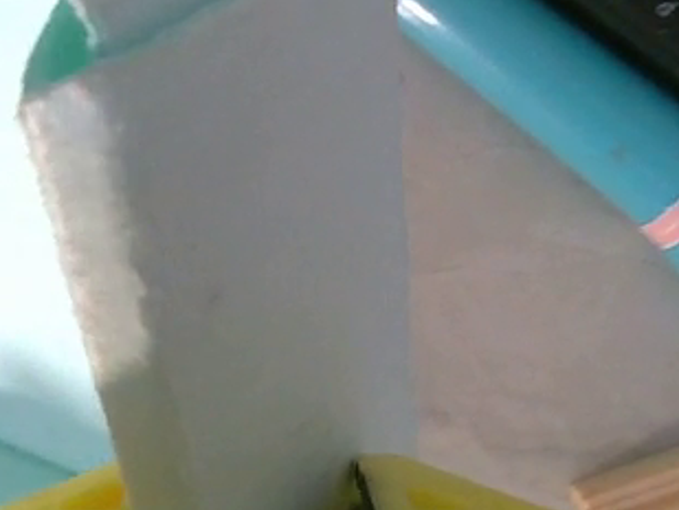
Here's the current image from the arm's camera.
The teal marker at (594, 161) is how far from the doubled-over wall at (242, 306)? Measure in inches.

8.0 in

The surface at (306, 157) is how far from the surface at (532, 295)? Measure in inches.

8.5 in

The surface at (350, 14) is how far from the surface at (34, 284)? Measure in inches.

3.2 in

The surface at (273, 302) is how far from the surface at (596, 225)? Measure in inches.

8.9 in

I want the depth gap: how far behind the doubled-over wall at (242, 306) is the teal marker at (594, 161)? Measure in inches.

7.2 in

